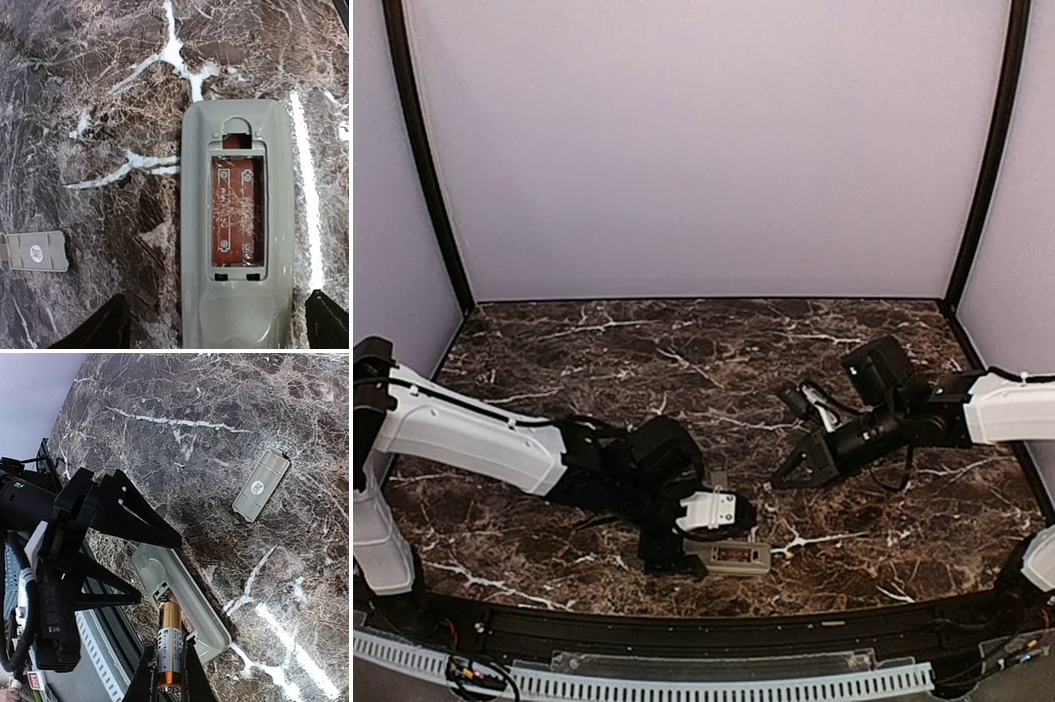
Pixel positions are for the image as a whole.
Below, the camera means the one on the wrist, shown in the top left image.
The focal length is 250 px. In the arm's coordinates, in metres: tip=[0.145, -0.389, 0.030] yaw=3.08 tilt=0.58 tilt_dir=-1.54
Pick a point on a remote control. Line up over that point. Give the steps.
Remote control: at (234, 290)
Where the gripper would land: (218, 307)
Gap right in the picture ≈ 0.006 m
Gap up in the picture ≈ 0.008 m
Picture right, in the arm's axes = (cos(yaw), sin(yaw)) = (cos(3.08), sin(3.08)) = (-0.998, 0.062)
Picture up, in the arm's axes = (-sin(yaw), cos(yaw)) = (-0.062, -0.998)
Move = gap right × picture right + gap up × picture up = 0.006 × (-0.998, 0.062) + 0.008 × (-0.062, -0.998) = (-0.006, -0.008) m
Goal = tip + move = (0.145, -0.389) + (-0.006, -0.008) = (0.139, -0.397) m
Length of the move = √((-0.006)² + (-0.008)²) = 0.010 m
Lined up before moving (within 0.02 m)? 0.010 < 0.02, so yes
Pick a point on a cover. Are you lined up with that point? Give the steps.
Cover: at (33, 251)
Where the gripper would land: (218, 307)
Gap right in the picture ≈ -0.114 m
Gap up in the picture ≈ 0.014 m
Picture right, in the arm's axes = (cos(yaw), sin(yaw)) = (cos(3.08), sin(3.08)) = (-0.998, 0.062)
Picture up, in the arm's axes = (-sin(yaw), cos(yaw)) = (-0.062, -0.998)
Move = gap right × picture right + gap up × picture up = -0.114 × (-0.998, 0.062) + 0.014 × (-0.062, -0.998) = (0.113, -0.021) m
Goal = tip + move = (0.145, -0.389) + (0.113, -0.021) = (0.258, -0.410) m
Length of the move = √(0.113² + (-0.021)²) = 0.115 m
Lined up (within 0.02 m)? 0.115 ≥ 0.02, so no
